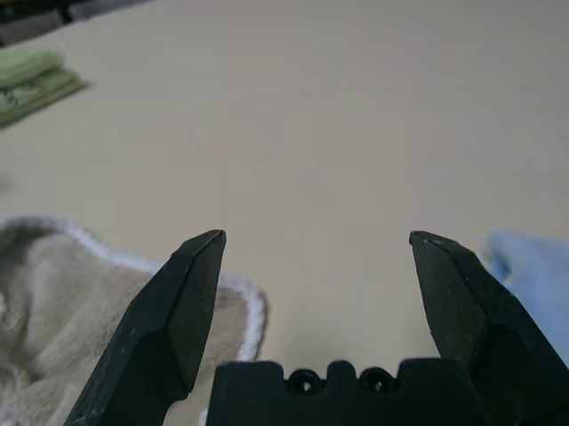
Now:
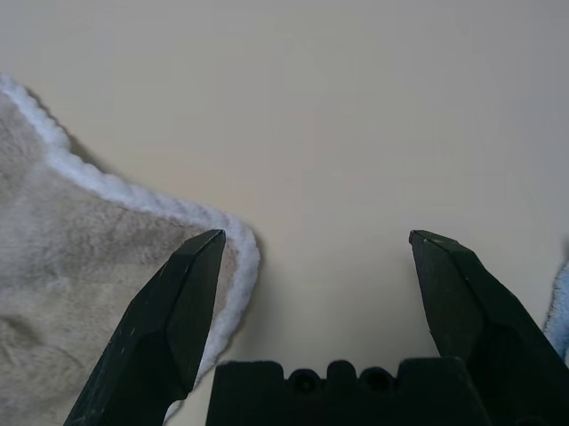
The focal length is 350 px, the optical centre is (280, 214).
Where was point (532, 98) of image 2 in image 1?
[431, 166]
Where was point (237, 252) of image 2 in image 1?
[246, 301]
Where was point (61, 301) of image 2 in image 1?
hidden
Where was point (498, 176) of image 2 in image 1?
[420, 219]
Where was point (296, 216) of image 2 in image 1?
[283, 273]
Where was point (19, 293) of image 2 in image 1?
[94, 357]
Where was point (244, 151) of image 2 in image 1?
[238, 238]
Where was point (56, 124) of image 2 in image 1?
[105, 245]
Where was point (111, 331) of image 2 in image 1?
hidden
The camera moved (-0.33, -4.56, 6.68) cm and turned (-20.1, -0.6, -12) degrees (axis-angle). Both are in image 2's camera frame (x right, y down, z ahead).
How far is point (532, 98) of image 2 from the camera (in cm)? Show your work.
In image 1: (431, 166)
Lens distortion: small
With the camera's turn undone = (431, 166) rotated by (20.1, 0.6, 12) degrees = (472, 68)
Parallax in x = 472 - 532 = -60 px
Pixels from centre = 472 - 280 = 192 px
Depth = (focal length × move right - pixels from centre × move ahead) / parallax = (350 × (-0.33) - 192 × 6.68) / (-60) = (-115.5 - 1282.56) / (-60) = -1398.06 / (-60) = 23.3 cm
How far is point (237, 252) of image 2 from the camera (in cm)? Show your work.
In image 1: (246, 301)
Lens distortion: small
With the camera's turn undone = (246, 301) rotated by (20.1, 0.6, 12) degrees = (246, 169)
Parallax in y = 169 - 252 = -83 px
Pixels from centre = 169 - 214 = -45 px
Depth = (focal length × move down - pixels from centre × move ahead) / parallax = (350 × (-4.56) - (-45) × 6.68) / (-83) = (-1596 - (-300.6)) / (-83) = -1295.4 / (-83) = 15.6 cm
